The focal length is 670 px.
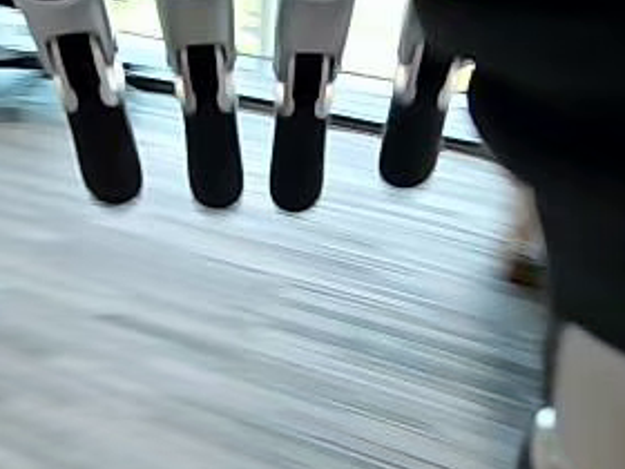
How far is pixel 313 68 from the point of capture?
0.508 feet

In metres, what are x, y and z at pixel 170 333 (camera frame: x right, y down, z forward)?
(-0.257, 0.178, 1.202)

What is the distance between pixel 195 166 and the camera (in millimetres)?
174

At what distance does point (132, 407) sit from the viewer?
3.424 ft

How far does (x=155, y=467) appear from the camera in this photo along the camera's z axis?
95.6 centimetres

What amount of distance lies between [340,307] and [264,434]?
361 millimetres

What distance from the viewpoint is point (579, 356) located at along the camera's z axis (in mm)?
99

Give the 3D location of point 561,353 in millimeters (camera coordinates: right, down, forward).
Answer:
(34, 17, 102)

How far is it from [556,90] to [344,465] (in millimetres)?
1011

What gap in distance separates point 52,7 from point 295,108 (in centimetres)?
6.5

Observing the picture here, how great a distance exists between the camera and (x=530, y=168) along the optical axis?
0.073m

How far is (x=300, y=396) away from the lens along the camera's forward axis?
43.95 inches

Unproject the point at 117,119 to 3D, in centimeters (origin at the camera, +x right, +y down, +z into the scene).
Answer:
(-4.5, -2.7, 15.0)

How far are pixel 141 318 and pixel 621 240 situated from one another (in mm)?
1217

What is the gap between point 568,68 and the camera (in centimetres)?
6.1

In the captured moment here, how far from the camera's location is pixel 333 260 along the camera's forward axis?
4.858 ft
